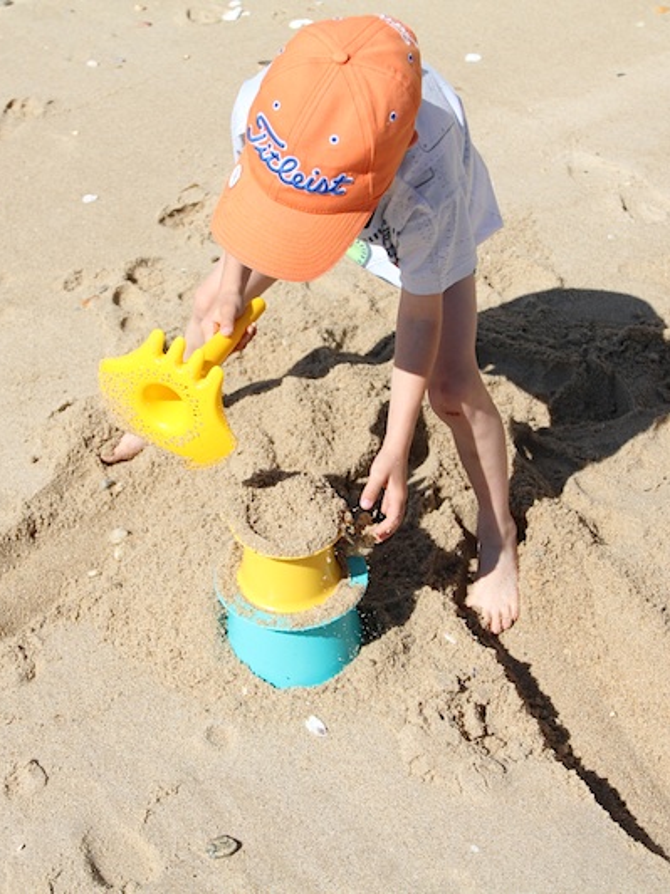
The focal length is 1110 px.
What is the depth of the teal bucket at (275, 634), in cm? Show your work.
Edges: (223, 623), (368, 584)
Actual size ~ 32.3 cm
Apparent size = sqrt((368 - 223)**2 + (623 - 584)**2) = 150 px
Depth = focal length * actual size / apparent size = 1110 * 32.3 / 150 = 239.0 cm
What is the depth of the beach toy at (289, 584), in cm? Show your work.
Edges: (236, 578), (342, 578)
Actual size ~ 22.0 cm
Apparent size = 342 - 236 = 106 px
Depth = focal length * actual size / apparent size = 1110 * 22.0 / 106 = 230.4 cm
